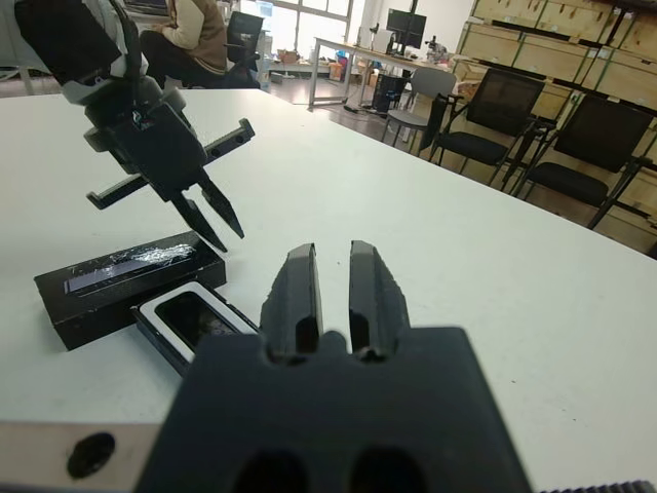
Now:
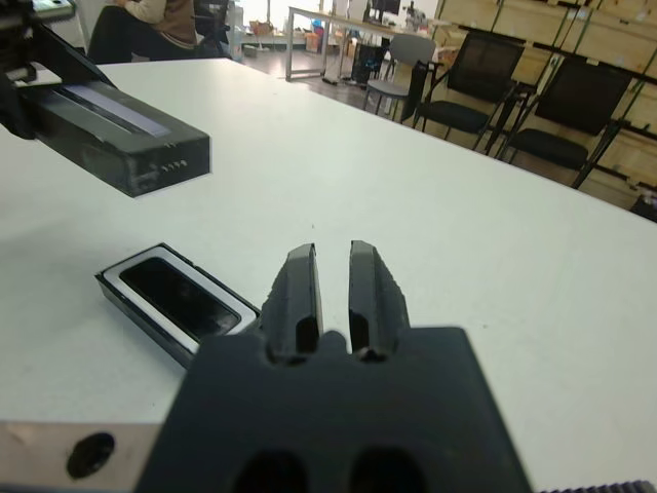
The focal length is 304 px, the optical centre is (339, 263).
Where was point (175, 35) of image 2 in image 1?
[207, 61]
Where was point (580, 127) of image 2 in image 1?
[600, 164]
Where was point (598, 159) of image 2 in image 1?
[619, 196]
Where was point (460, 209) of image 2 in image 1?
[484, 249]
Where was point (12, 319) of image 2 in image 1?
[46, 347]
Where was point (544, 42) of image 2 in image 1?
[564, 79]
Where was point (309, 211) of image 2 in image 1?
[334, 246]
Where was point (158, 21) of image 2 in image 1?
[193, 47]
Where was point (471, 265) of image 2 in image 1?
[497, 311]
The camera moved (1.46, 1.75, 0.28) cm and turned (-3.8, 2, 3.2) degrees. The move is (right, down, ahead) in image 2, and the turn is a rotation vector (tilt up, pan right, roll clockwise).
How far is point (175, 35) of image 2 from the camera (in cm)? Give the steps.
Match in image 1: (207, 61)
Lens distortion: small
Corrected for the turn = (207, 61) rotated by (3.8, -2, -3.2) degrees = (175, 35)
Parallax in x = 175 − 175 = 0 px, too small to triangulate
Depth ≈ 240.0 cm
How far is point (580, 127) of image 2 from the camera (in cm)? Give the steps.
Match in image 1: (600, 164)
Lens distortion: small
Corrected for the turn = (600, 164) rotated by (3.8, -2, -3.2) degrees = (582, 130)
Parallax in y = 130 − 127 = 3 px, too small to triangulate
Depth ≈ 245.1 cm
